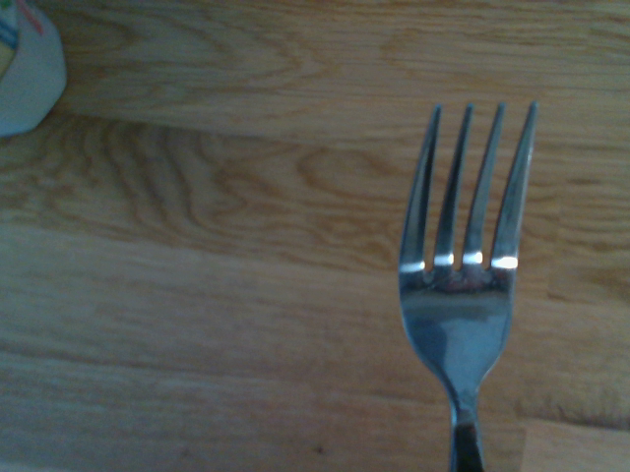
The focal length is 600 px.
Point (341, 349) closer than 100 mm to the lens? no
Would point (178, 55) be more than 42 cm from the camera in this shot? no
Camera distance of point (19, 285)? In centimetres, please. 24.5 cm
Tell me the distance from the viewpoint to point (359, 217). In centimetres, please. 23.9 cm
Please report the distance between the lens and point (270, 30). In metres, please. 0.239 m
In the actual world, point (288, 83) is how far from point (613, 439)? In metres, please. 0.190 m
